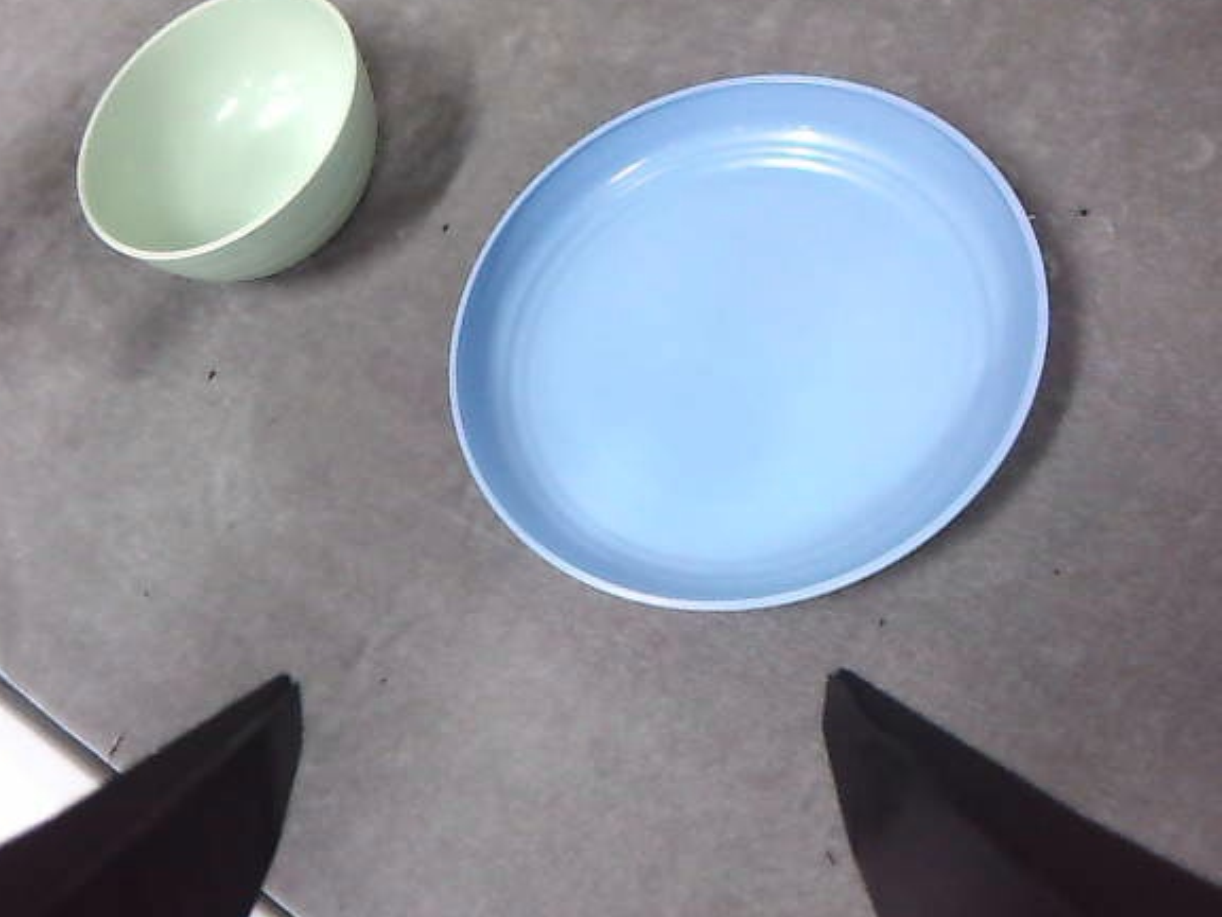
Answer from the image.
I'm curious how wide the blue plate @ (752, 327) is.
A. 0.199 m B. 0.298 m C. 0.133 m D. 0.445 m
A

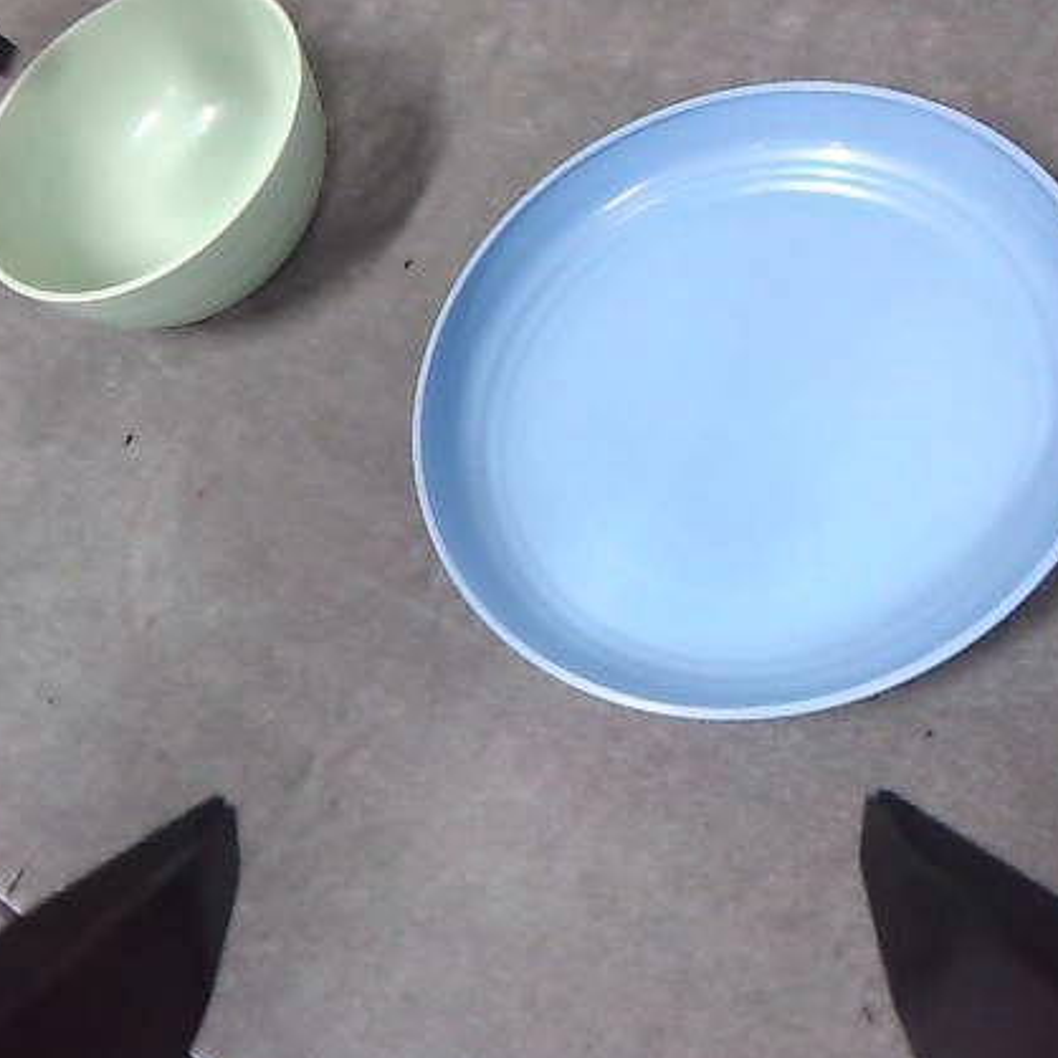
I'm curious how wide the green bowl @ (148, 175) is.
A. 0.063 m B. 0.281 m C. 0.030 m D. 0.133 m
D

